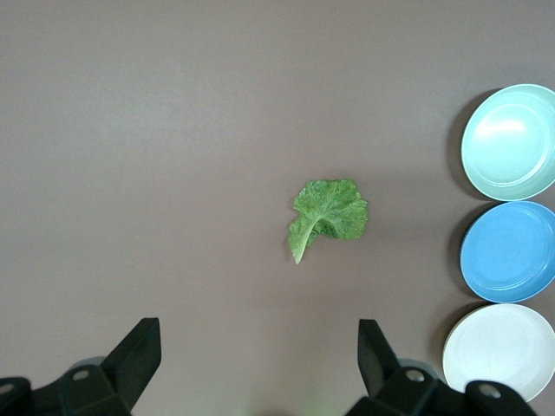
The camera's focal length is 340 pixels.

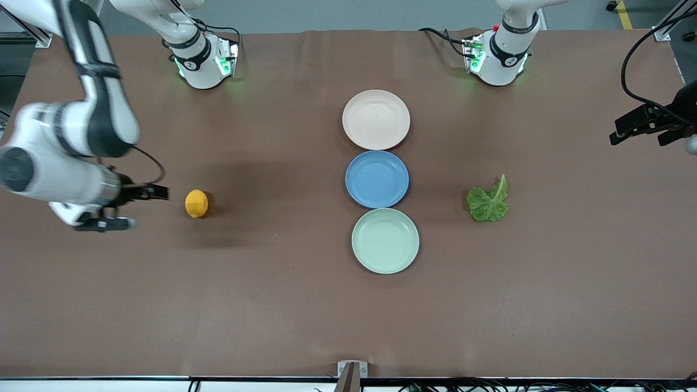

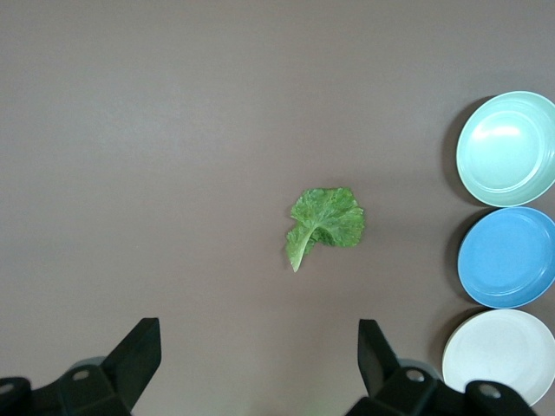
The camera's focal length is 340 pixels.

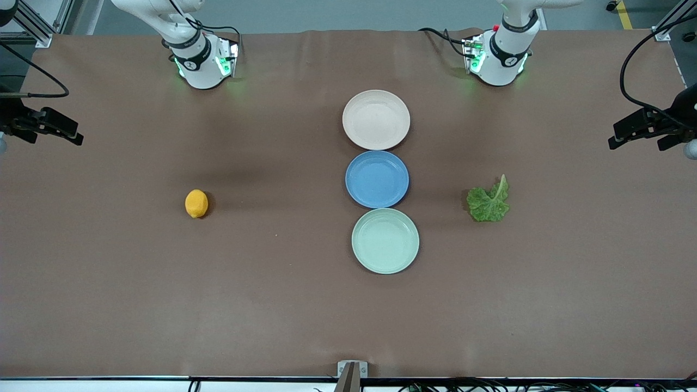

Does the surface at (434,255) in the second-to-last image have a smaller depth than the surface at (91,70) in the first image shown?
nope
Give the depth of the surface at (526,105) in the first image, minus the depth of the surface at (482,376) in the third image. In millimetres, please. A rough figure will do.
-97 millimeters
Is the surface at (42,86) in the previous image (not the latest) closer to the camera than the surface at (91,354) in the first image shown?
yep
